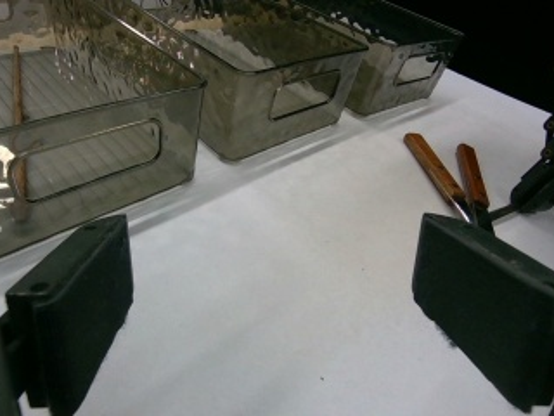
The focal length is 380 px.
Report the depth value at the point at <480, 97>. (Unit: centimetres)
52 cm
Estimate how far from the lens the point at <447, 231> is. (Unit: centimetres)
9 cm
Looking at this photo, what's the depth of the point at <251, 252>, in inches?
9 in
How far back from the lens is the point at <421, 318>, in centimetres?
23 cm
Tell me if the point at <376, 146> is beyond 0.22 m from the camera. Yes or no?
yes
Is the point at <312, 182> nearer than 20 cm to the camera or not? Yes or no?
no
